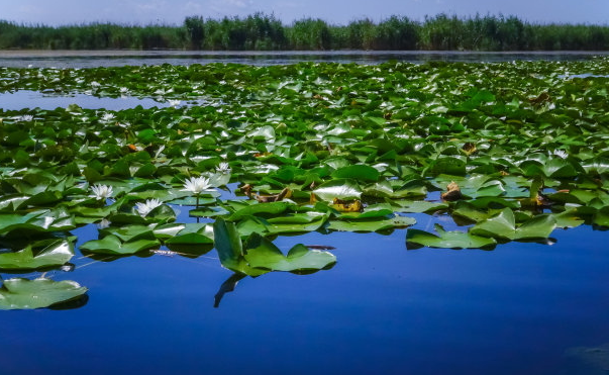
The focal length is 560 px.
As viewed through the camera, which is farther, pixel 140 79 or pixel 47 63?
pixel 47 63

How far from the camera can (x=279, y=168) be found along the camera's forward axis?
231 centimetres

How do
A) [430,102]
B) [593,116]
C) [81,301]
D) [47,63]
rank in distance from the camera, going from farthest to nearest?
[47,63] > [430,102] > [593,116] > [81,301]

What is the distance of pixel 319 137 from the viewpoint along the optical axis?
295cm

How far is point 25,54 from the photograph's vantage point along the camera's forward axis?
16.9 m

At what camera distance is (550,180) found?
2038 millimetres

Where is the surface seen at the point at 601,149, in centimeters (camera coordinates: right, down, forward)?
(133, -17, 252)

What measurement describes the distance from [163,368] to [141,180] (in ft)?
4.42

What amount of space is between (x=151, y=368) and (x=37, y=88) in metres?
6.41

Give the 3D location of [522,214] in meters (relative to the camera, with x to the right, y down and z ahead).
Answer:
(0.62, 0.08, 1.60)

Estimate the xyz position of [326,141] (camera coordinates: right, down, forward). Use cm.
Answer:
(11, -23, 282)

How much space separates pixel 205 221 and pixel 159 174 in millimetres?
650

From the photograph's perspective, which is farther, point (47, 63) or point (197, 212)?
point (47, 63)

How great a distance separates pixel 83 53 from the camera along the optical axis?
1707cm

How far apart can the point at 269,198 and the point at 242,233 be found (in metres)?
0.37

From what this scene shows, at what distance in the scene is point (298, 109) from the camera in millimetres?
3898

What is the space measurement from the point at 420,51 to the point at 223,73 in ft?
44.1

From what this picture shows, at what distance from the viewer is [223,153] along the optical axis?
2.61m

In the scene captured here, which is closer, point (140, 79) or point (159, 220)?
point (159, 220)

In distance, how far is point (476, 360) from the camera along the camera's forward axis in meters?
0.90

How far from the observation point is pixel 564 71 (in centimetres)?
806

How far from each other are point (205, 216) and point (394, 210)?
589 mm

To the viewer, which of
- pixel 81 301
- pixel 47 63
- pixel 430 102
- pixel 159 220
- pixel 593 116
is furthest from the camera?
pixel 47 63
